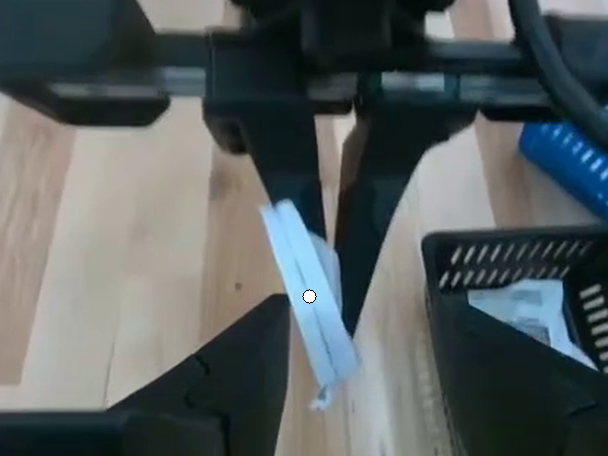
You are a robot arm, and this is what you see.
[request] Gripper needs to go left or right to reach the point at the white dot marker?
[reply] Left.
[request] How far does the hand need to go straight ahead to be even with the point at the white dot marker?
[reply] 1.9 cm.
